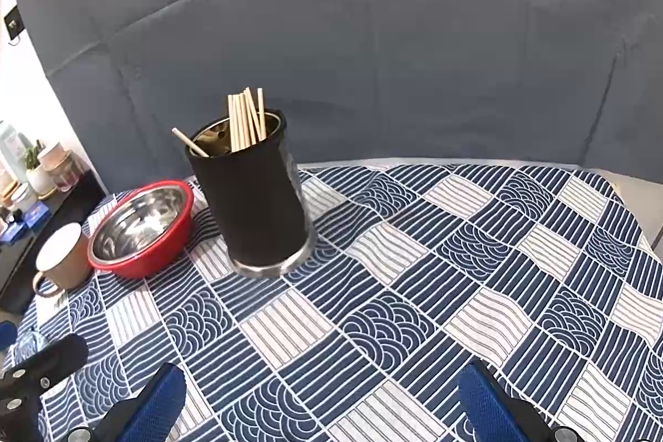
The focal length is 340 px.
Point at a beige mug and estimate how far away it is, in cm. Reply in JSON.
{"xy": [60, 255], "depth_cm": 40.9}
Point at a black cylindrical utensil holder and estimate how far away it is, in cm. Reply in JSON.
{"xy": [258, 203], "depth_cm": 33.9}
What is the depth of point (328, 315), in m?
0.35
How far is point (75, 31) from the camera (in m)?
0.35
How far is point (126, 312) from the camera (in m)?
0.40
